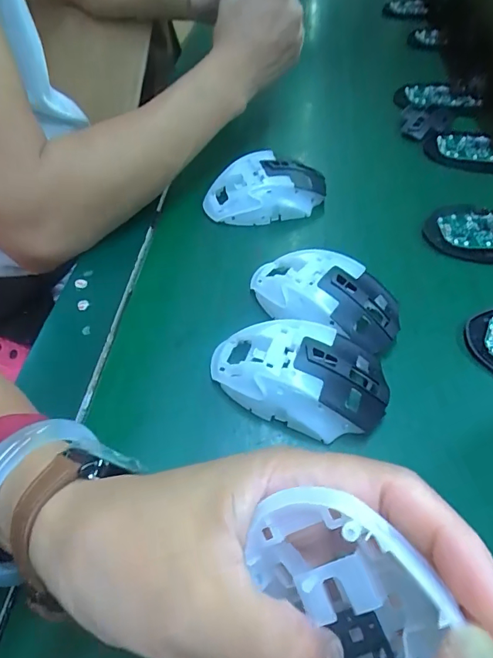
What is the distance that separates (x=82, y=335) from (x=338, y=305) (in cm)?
18.9

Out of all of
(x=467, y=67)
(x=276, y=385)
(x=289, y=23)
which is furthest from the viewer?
(x=467, y=67)

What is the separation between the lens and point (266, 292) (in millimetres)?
332

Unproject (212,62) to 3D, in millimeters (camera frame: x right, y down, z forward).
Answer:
(-29, -232, 379)

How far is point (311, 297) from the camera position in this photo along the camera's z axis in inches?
12.38

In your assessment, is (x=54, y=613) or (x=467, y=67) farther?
(x=467, y=67)

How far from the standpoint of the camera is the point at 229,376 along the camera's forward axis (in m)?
0.287

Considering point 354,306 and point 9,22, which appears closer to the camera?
point 354,306

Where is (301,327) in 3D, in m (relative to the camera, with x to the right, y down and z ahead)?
(0.037, -0.001, 0.290)

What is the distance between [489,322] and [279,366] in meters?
0.172

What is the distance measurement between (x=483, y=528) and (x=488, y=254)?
22.4 centimetres

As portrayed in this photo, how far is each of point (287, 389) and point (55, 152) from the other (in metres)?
0.243

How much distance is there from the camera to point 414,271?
364 millimetres

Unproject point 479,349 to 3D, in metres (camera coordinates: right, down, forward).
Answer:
(0.169, 0.015, 0.315)

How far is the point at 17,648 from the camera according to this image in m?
0.215

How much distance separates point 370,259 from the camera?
369mm

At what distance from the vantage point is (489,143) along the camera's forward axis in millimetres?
479

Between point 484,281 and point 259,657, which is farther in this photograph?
point 484,281

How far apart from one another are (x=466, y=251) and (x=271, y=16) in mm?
268

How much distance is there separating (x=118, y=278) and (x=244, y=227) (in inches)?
4.87

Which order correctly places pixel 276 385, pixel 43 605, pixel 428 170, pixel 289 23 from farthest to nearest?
pixel 428 170, pixel 289 23, pixel 276 385, pixel 43 605

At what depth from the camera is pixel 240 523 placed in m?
0.129

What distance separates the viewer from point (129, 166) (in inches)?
13.63
